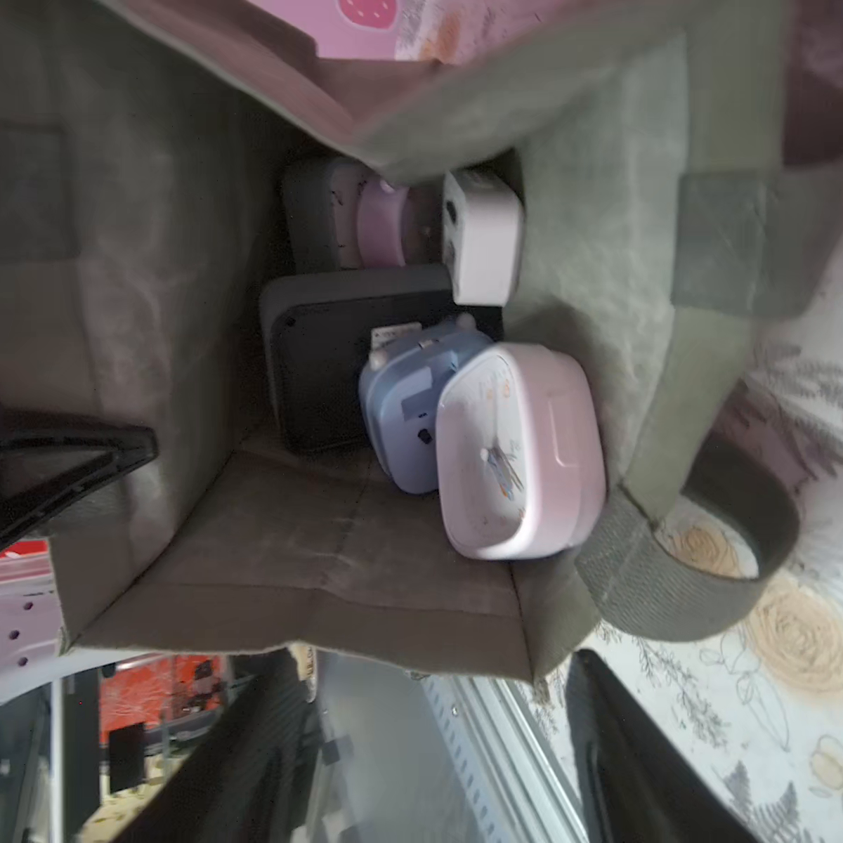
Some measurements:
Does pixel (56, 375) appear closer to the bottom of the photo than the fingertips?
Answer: no
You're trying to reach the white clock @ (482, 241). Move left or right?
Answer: right
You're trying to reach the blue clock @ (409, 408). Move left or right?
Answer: left
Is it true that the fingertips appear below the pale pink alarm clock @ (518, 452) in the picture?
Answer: yes
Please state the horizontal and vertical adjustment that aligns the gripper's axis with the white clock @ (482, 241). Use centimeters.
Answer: 2.2 centimeters to the right, 5.5 centimeters up
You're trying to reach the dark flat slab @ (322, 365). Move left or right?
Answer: left
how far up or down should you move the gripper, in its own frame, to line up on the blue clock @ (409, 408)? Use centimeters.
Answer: 2.6 centimeters down
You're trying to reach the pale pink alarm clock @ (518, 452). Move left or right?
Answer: right
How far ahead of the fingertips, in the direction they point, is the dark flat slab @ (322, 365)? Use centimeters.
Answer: approximately 19.5 centimeters
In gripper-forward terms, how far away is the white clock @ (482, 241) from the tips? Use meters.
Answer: approximately 0.179 meters
